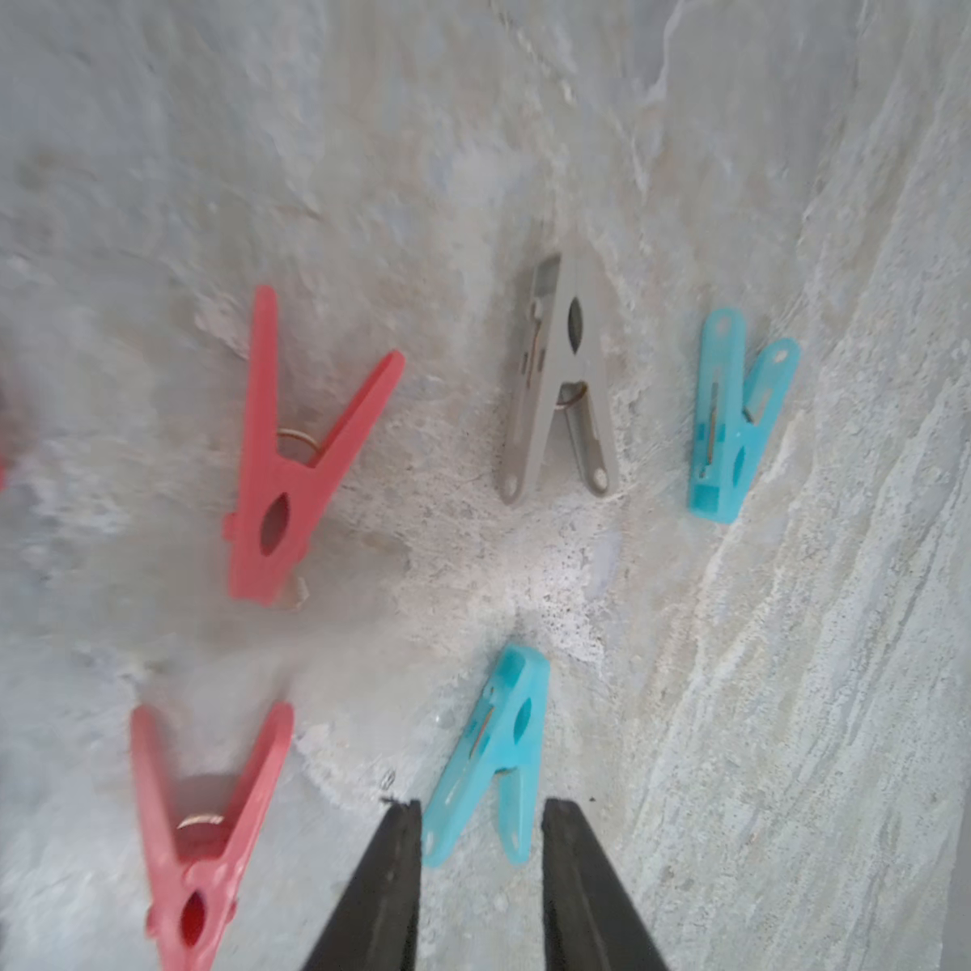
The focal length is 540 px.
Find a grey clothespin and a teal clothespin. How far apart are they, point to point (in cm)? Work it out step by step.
Grey clothespin: pixel (561, 377), depth ~ 12.9 cm
Teal clothespin: pixel (500, 740), depth ~ 13.7 cm
Offset in the image plane ~ 8.4 cm
Depth offset = 13.7 - 12.9 = 0.8 cm
Straight-line distance = sqrt(offset in the image plane**2 + depth offset**2) = sqrt(8.4**2 + 0.8**2) = 8.4 cm
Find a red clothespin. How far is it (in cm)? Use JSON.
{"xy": [289, 483], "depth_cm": 10.5}
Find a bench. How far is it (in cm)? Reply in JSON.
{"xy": [780, 673], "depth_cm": 20.4}
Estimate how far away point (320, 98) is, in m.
0.108
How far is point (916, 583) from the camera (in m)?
0.237
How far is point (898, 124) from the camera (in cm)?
18.6
